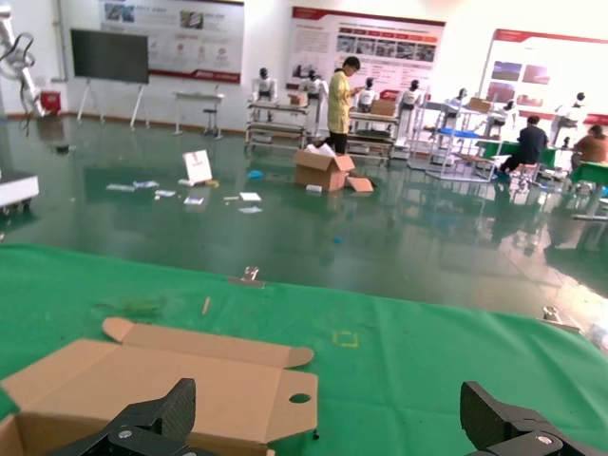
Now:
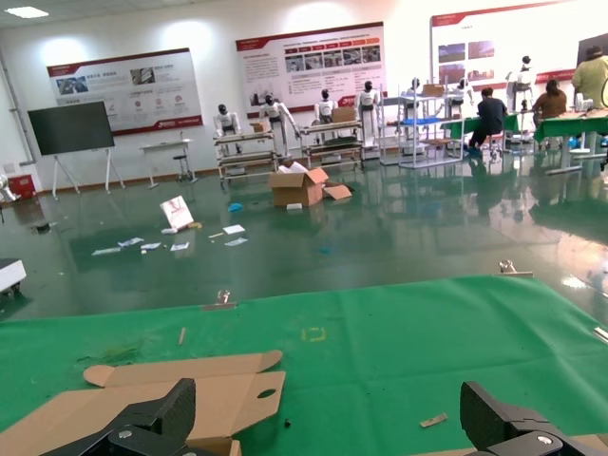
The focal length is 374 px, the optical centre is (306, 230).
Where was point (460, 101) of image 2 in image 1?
[502, 122]
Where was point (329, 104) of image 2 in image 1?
[370, 94]
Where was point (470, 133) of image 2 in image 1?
[504, 157]
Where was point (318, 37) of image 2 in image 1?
[377, 23]
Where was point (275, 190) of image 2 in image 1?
[299, 167]
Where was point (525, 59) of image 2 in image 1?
[580, 95]
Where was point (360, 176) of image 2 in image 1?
[383, 173]
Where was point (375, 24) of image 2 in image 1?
[437, 23]
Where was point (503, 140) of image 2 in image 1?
[535, 172]
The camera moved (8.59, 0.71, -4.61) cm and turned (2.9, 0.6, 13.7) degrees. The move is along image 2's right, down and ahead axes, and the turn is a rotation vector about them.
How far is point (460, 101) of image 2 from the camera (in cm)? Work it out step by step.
In image 1: (502, 122)
Lens distortion: small
Corrected for the turn = (502, 122) rotated by (-2.9, -0.6, -13.7) degrees = (466, 101)
Disparity in x = 466 - 460 = 6 px, too small to triangulate
Estimated depth ≈ 613.3 cm
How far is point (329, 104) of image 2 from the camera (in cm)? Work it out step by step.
In image 1: (370, 94)
Lens distortion: small
Corrected for the turn = (370, 94) rotated by (-2.9, -0.6, -13.7) degrees = (334, 105)
Disparity in x = 334 - 329 = 5 px, too small to triangulate
Estimated depth ≈ 668.5 cm
